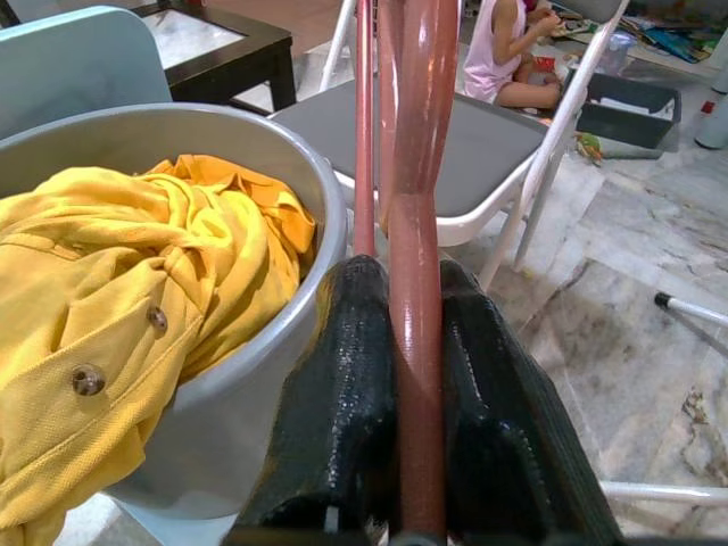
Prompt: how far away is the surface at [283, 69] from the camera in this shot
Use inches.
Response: ~37.9 inches.

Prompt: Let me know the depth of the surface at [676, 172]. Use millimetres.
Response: ~1351 millimetres.

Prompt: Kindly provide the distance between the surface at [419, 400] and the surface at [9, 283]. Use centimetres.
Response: ~28.9 centimetres.

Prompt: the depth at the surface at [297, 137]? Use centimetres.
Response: ~40.4 centimetres.

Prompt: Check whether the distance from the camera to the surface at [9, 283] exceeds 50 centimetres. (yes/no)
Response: No.

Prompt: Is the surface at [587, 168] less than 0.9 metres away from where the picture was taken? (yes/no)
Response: No.

